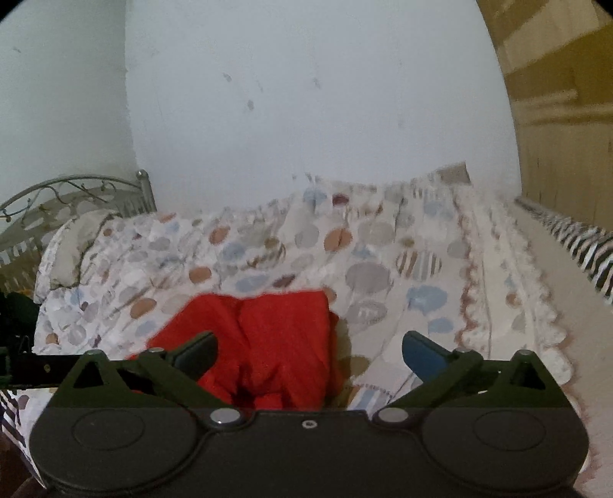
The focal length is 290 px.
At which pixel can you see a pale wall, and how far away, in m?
(306,114), 1.349 m

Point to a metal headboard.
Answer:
(77, 191)

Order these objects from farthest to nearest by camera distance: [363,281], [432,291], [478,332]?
[363,281] → [432,291] → [478,332]

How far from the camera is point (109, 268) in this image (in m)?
0.692

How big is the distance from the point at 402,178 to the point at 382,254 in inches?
39.46

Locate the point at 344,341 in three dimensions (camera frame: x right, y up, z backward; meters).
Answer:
(0.041, -0.091, -0.329)

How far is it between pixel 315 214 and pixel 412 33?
122.8cm

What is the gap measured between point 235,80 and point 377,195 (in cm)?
126.3

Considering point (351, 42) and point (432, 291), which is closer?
point (432, 291)

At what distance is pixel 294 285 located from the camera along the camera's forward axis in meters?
0.469

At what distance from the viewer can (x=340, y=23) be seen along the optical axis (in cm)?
110.1

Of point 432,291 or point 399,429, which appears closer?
point 399,429

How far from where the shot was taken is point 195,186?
1677 millimetres

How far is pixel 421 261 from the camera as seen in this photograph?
454 millimetres

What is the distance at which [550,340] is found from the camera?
8.17 inches

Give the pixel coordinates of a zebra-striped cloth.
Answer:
(582, 245)

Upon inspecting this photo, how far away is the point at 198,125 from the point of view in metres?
1.519

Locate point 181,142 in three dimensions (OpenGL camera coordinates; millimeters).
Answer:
(-824, 781, -1591)

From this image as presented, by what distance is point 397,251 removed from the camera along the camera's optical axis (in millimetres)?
489

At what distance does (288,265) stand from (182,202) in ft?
4.950
